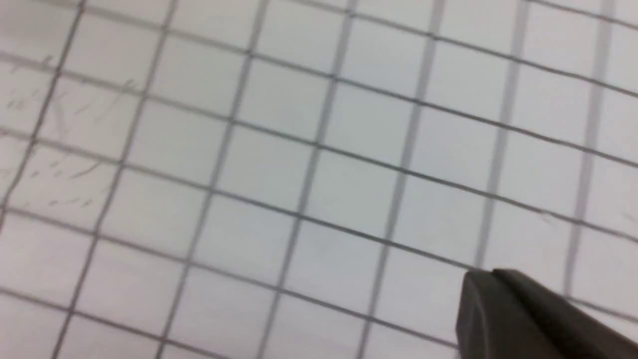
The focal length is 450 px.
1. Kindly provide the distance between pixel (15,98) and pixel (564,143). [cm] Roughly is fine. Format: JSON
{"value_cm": 30}
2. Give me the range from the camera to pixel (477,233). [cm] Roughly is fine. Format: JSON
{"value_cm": 24}
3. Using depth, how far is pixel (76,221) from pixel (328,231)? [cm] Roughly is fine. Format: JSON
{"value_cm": 13}
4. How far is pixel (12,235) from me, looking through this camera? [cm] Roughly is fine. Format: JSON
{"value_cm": 23}
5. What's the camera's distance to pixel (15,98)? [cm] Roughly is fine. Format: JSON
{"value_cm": 24}
